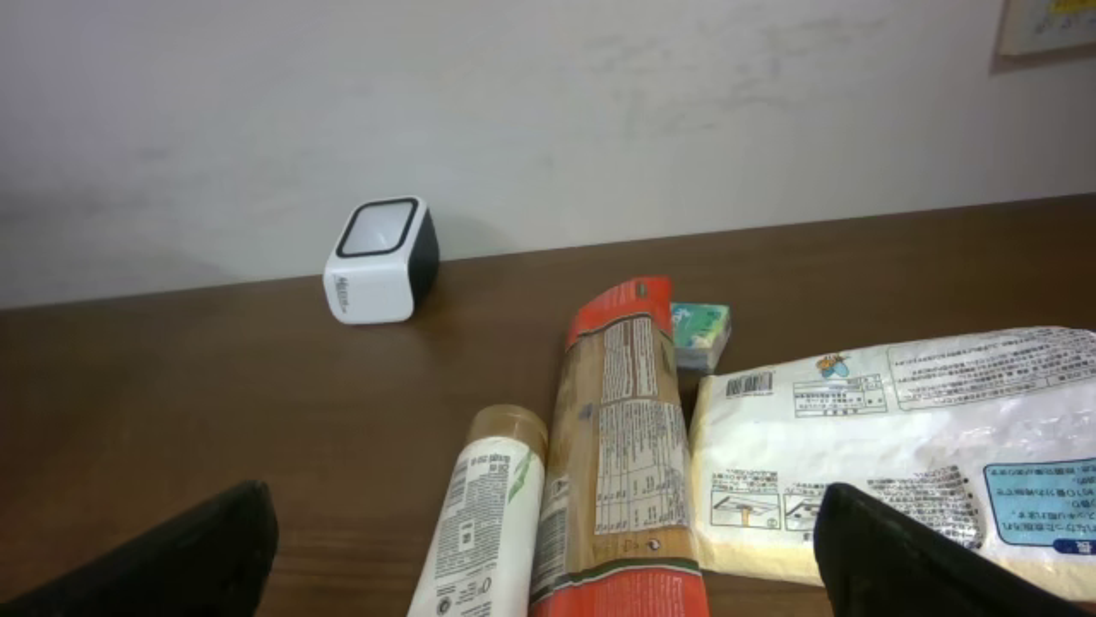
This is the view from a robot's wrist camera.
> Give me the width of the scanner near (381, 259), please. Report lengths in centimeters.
About 11.9 cm across.
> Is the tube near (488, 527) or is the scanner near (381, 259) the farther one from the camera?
I think the scanner.
